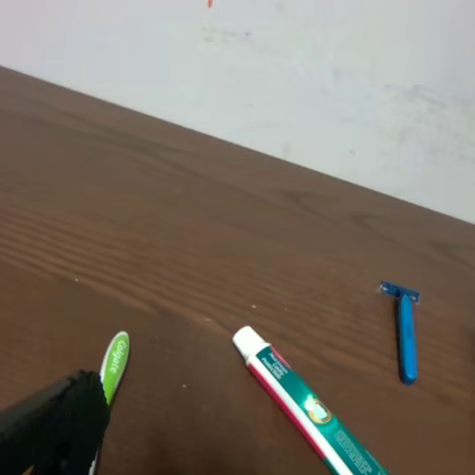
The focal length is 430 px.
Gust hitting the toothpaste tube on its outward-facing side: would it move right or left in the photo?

left

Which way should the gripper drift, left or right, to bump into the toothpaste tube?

right

